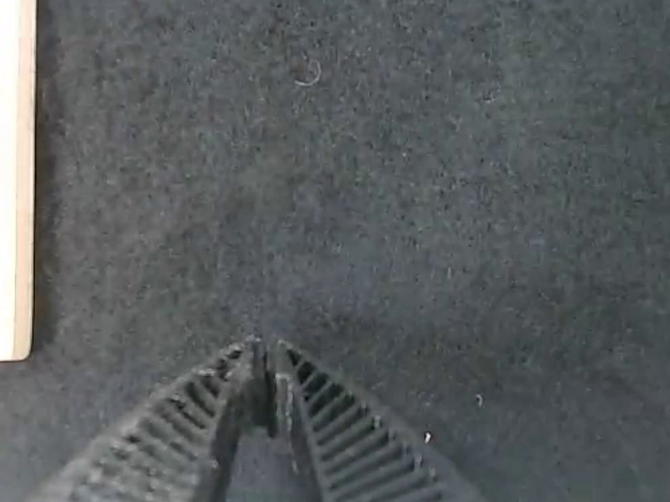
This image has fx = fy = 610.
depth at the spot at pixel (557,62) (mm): 148
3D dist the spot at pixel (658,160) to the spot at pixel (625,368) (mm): 49
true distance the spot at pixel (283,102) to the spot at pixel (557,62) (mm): 65
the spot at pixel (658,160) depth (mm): 146
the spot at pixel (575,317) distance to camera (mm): 143
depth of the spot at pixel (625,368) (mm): 143
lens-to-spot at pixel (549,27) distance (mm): 148
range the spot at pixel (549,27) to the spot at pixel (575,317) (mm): 68
